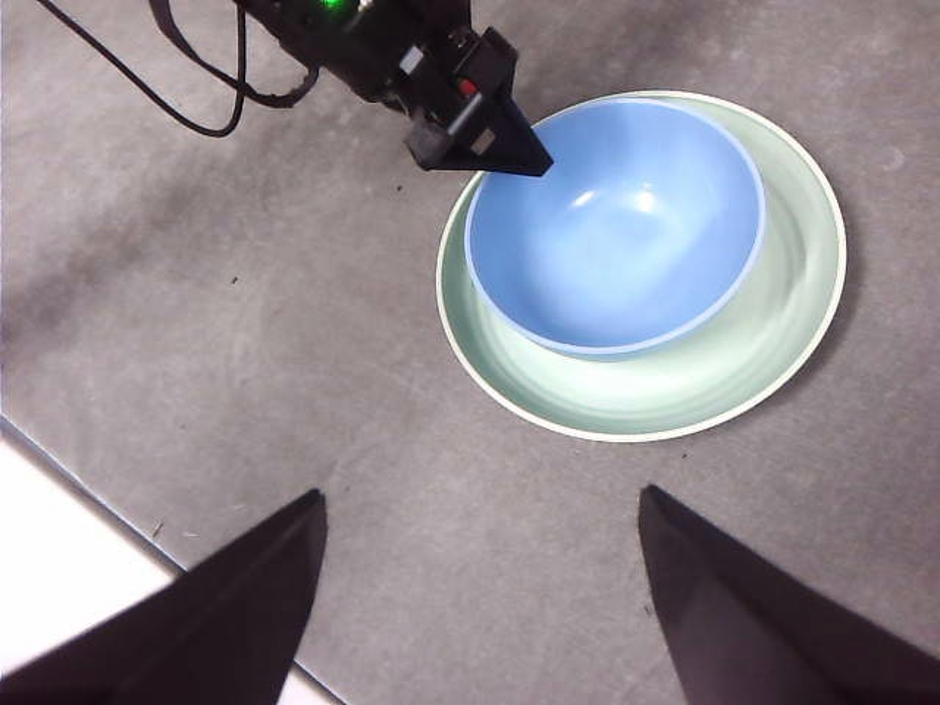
<question>Is the green plate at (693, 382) on the left or right of the gripper as seen in the photo? Tell me briefly.</question>
<answer>Right, I think.</answer>
<question>Along the line the hand is pointing, how far ahead of the fingertips does the blue bowl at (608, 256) lie? [metres] Tell me briefly.</question>
<answer>Roughly 0.252 meters ahead of the tips.</answer>
<question>fingertips to the green plate, forward component along the gripper's axis only? [metres] Tell me briefly.</question>
<answer>About 0.190 meters along the axis.</answer>
<question>left or right of the gripper, the blue bowl? Tell me briefly.</question>
<answer>Easy: right.</answer>
